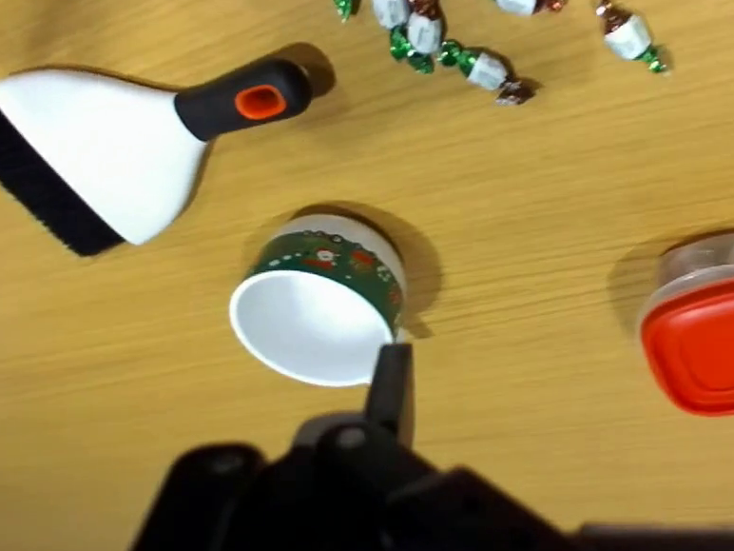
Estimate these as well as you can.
[request] Pixel [108, 447] closer than pixel [365, 122]? Write 1 for yes and 0 for no.
[reply] 0
[request] Is there a brush in this image? Write 1 for yes and 0 for no.
[reply] 1
[request] Pixel [18, 85] is less than 40 inches from camera, true? Write 1 for yes and 0 for no.
[reply] 1
